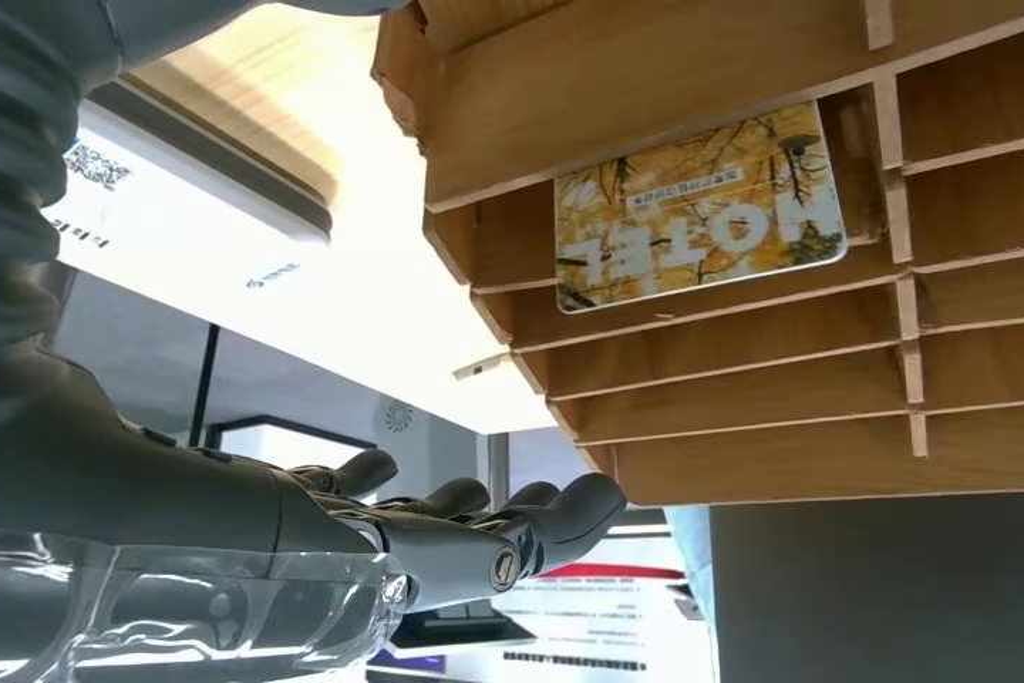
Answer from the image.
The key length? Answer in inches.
2.1

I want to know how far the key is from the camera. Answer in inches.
4.8

